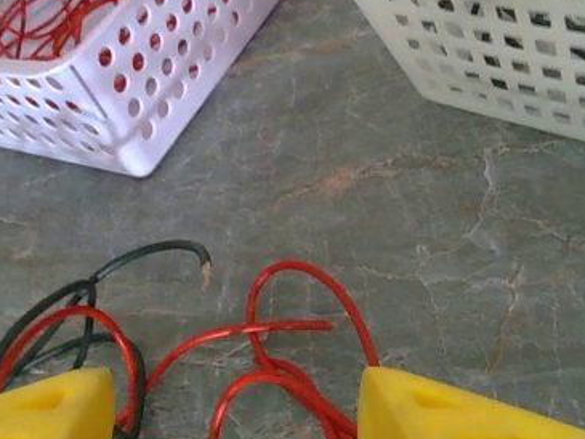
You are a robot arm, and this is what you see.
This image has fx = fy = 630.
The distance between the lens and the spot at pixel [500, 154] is 25.6 centimeters.
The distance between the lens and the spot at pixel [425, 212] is 24.9 centimeters.
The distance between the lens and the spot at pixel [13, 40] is 44.3 centimeters.
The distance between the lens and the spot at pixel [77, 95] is 25.7 centimeters.
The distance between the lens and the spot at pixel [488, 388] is 20.3 centimeters.
